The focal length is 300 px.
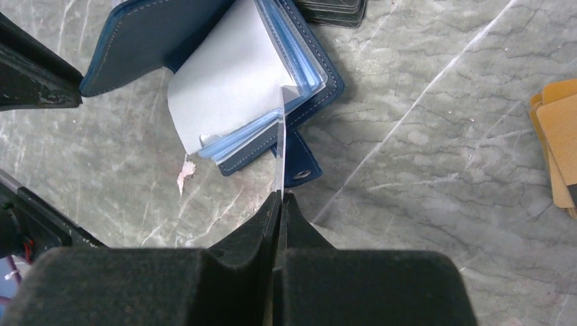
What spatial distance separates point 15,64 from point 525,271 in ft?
0.889

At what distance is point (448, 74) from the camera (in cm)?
14.1

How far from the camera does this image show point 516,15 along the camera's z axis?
0.126 metres

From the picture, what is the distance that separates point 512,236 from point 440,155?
0.051m

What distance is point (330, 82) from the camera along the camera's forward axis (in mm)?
150

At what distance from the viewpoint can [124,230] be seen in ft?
0.942

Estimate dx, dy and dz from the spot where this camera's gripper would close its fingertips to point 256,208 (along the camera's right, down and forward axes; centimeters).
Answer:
(-2.1, 1.4, 5.9)

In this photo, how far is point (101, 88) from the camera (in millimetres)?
175

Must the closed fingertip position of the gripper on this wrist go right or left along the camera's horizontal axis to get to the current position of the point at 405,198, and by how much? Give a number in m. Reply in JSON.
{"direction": "right", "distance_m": 0.067}

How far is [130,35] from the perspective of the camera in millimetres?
139

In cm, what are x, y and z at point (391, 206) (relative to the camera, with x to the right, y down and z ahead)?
(5.5, 2.5, 16.5)

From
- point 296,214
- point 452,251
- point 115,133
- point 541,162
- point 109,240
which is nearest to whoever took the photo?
point 296,214

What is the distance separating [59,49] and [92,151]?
0.333 feet

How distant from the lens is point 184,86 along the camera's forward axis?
19.2cm

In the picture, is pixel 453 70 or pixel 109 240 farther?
pixel 109 240

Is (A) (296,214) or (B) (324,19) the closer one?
(A) (296,214)

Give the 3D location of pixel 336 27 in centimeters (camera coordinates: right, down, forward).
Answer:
(2.3, -7.3, 16.0)

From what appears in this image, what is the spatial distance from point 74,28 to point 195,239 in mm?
218

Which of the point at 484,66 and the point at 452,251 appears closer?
the point at 484,66

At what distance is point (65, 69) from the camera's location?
0.171 meters

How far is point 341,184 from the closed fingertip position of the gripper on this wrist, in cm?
4.4

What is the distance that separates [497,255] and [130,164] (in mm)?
278

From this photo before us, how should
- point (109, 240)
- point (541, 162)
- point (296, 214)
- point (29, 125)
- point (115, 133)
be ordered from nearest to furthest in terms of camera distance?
point (296, 214) < point (541, 162) < point (115, 133) < point (109, 240) < point (29, 125)

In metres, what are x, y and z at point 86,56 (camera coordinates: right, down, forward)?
(-0.187, -0.094, 0.262)

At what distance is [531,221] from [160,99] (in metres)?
0.248

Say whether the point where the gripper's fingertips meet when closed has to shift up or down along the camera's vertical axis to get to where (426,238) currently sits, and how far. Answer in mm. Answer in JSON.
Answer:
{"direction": "down", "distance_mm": 23}

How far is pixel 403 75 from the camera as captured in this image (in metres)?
0.150
